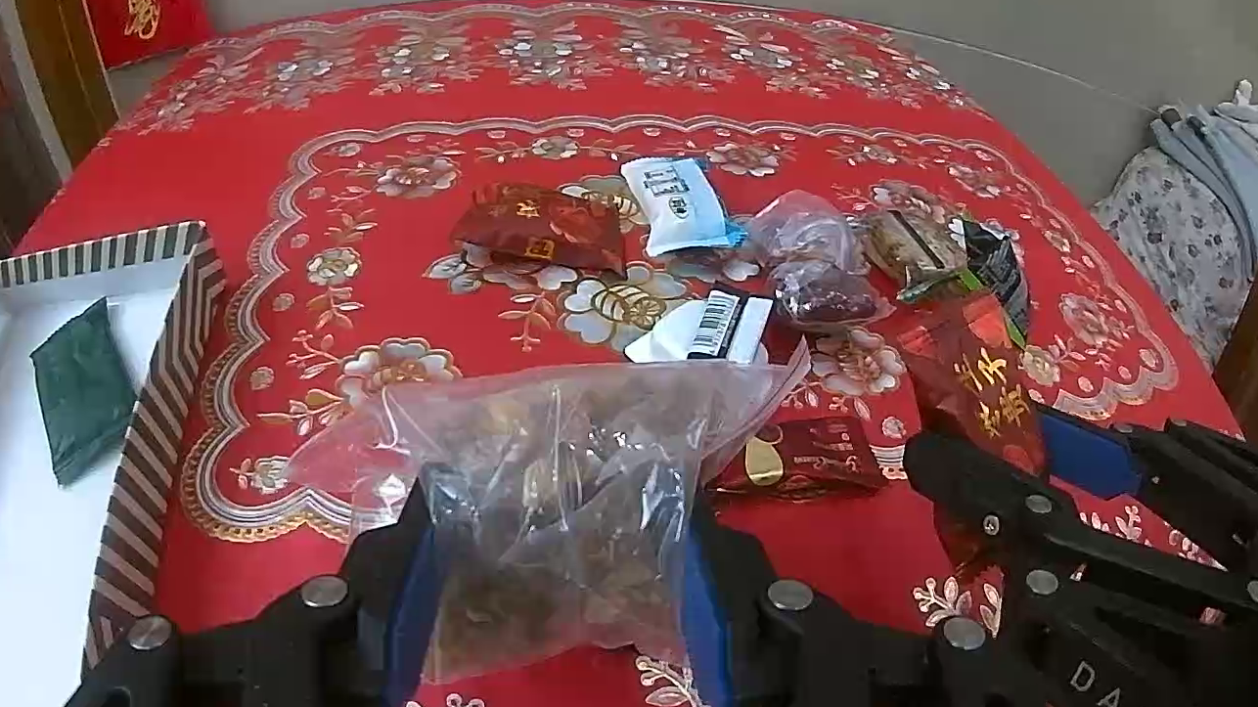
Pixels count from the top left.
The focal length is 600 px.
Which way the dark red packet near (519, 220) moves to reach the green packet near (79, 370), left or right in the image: left.
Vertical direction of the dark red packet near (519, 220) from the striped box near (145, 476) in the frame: up
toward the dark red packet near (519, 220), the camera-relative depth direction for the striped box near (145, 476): farther
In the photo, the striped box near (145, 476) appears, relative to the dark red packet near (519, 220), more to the left.
